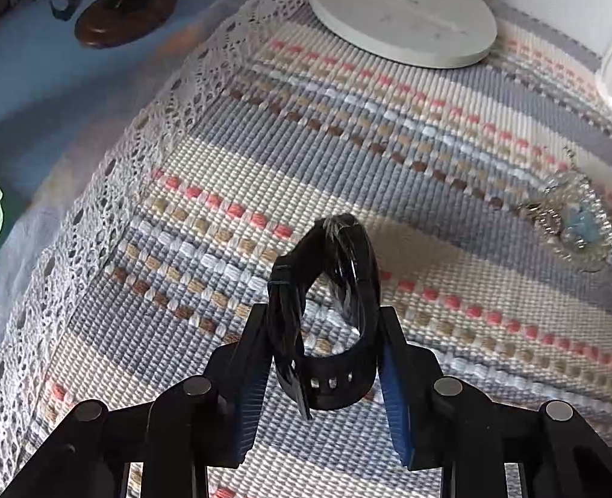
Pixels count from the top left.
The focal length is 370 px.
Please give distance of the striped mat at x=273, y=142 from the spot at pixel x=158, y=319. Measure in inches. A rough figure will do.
roughly 4 in

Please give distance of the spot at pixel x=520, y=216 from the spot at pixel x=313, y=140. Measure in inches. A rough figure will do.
roughly 5 in

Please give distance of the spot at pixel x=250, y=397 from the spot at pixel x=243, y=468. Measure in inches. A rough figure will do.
roughly 3 in

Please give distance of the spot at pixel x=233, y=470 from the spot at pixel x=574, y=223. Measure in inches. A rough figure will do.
roughly 9 in

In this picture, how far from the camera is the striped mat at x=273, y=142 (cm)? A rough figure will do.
roughly 20 cm

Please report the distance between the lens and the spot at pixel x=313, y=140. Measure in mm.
roughly 201 mm

